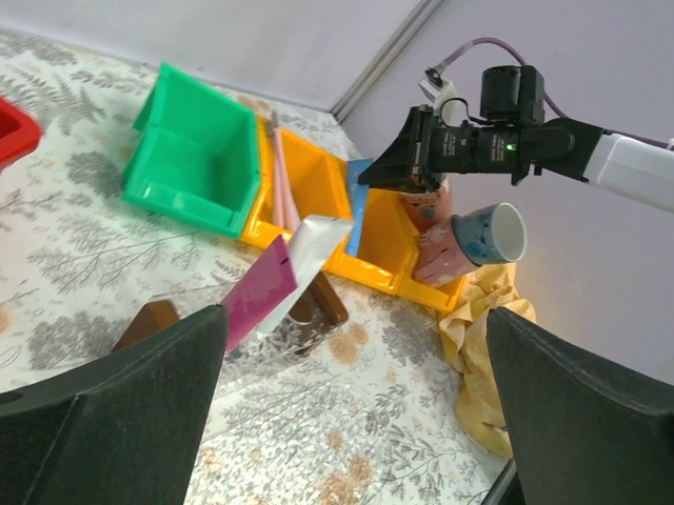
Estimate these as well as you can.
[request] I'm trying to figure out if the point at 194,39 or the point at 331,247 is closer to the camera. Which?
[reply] The point at 331,247
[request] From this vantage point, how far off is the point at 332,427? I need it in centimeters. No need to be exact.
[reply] 45 centimeters
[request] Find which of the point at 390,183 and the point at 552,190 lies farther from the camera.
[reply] The point at 552,190
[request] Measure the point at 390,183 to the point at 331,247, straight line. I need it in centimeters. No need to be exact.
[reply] 25 centimeters
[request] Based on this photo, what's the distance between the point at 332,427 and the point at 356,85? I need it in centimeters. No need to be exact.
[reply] 75 centimeters
